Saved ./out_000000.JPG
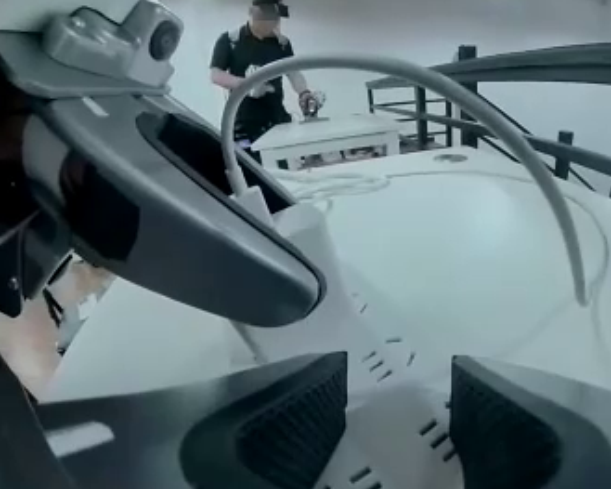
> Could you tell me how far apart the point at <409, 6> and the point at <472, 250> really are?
4114mm
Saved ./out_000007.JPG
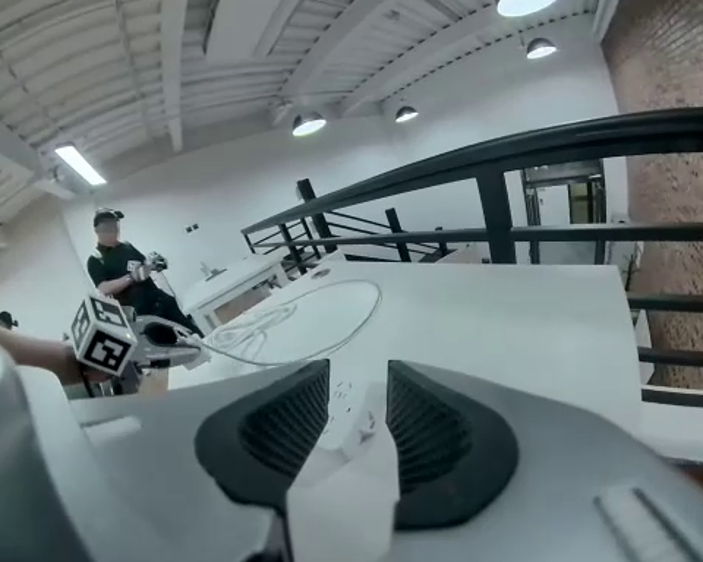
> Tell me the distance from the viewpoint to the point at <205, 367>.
424mm
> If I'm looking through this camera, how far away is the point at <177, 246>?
3107mm
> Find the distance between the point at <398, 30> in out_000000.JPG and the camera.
2917mm
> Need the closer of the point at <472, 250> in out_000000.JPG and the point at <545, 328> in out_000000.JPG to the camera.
the point at <545, 328> in out_000000.JPG
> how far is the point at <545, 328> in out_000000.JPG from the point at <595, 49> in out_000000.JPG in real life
531mm
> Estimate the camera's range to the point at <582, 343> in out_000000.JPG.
103mm
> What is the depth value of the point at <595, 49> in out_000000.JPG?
238mm
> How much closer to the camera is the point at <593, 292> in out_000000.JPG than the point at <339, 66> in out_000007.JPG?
2468mm
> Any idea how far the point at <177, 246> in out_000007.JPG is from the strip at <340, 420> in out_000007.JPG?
4104mm
